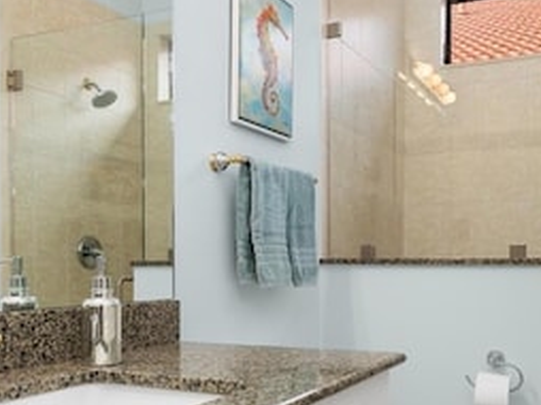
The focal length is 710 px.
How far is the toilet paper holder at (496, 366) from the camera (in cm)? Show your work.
Endpoints: (464, 378), (525, 377)
True size ≈ 19.0 cm
Size in pixels = √((525 - 464)² + (378 - 377)²) = 61 px
Depth = focal length × true size / size in pixels = 710 × 19.0 / 61 = 221.1 cm
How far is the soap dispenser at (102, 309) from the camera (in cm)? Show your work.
Endpoints: (96, 252), (111, 366)
True size ≈ 21.2 cm
Size in pixels = √((111 - 96)² + (366 - 252)²) = 115 px
Depth = focal length × true size / size in pixels = 710 × 21.2 / 115 = 130.9 cm
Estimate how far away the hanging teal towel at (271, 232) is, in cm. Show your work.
Endpoints: (273, 164), (276, 287)
True size ≈ 33.5 cm
Size in pixels = √((276 - 273)² + (287 - 164)²) = 123 px
Depth = focal length × true size / size in pixels = 710 × 33.5 / 123 = 193.4 cm
